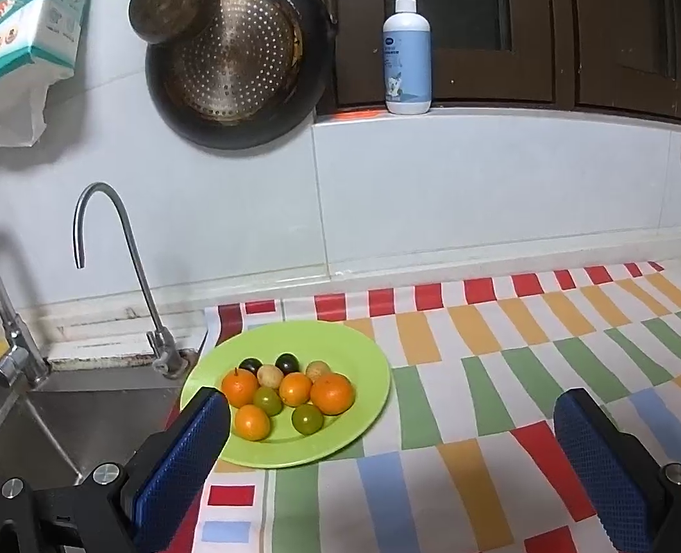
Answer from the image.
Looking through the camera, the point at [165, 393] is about 44.3 cm away.
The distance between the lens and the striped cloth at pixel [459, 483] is 27.2 cm.
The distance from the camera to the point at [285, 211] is 49.7 cm.
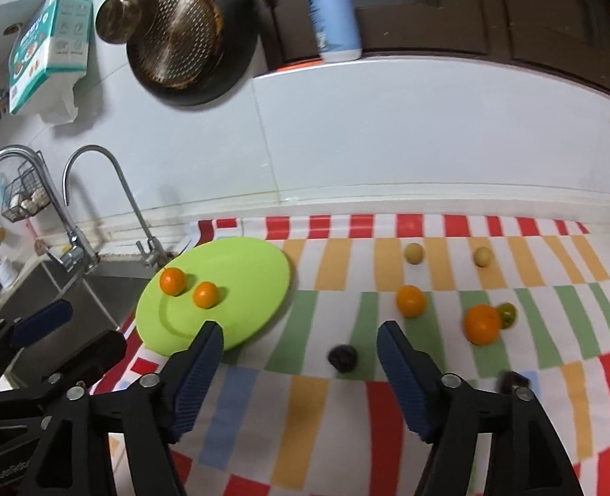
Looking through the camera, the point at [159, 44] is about 27.0 cm away.
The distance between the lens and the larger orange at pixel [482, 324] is 21.4 cm.
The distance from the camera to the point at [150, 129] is 40.4 cm.
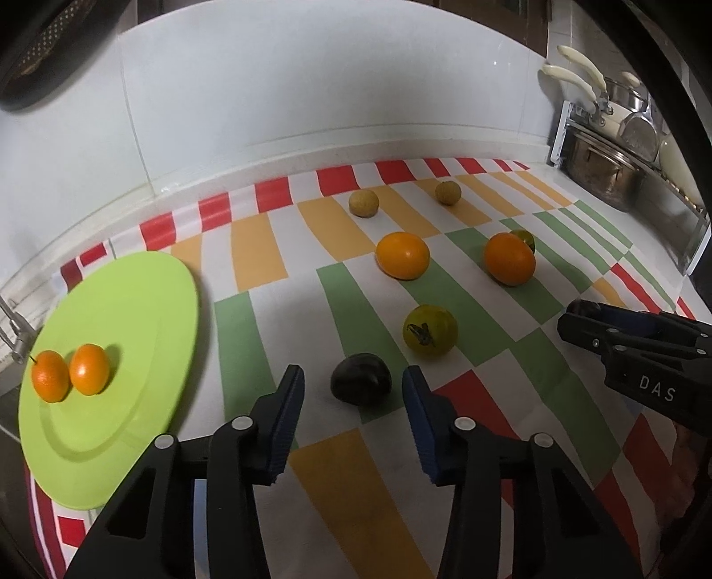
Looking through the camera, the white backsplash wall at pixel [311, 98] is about 23.3 cm away.
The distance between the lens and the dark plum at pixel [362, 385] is 11.6 cm.
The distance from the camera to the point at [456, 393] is 13.0 cm.
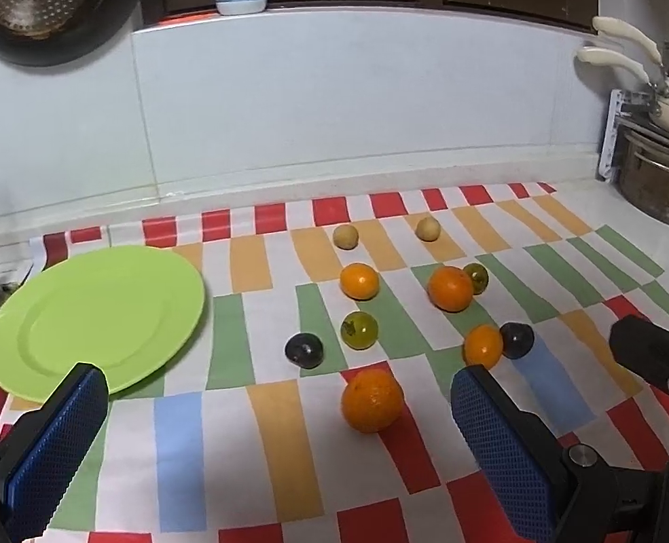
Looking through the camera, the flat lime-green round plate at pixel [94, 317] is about 34.0 cm away.
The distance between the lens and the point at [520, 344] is 30.0 cm.
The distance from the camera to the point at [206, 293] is 38.3 cm.
